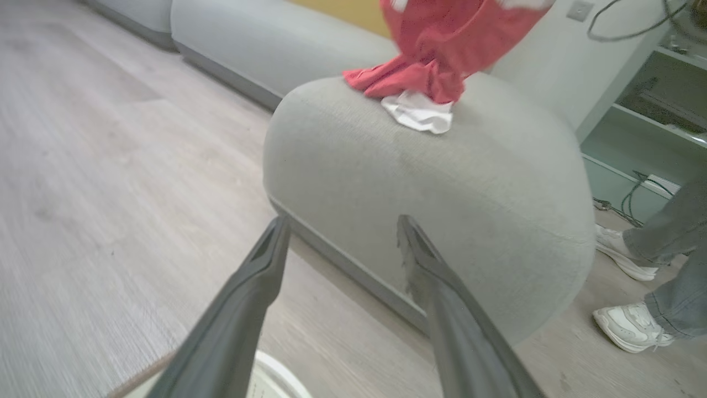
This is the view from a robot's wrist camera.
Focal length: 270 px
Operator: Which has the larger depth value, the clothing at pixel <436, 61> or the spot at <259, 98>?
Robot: the spot at <259, 98>
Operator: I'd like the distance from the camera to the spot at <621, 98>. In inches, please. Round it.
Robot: 57 in
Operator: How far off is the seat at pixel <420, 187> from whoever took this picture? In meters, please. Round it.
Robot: 0.39 m
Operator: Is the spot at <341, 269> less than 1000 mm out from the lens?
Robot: yes
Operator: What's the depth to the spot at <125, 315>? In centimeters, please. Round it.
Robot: 44 cm
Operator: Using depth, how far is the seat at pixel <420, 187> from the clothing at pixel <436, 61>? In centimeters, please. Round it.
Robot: 21 cm
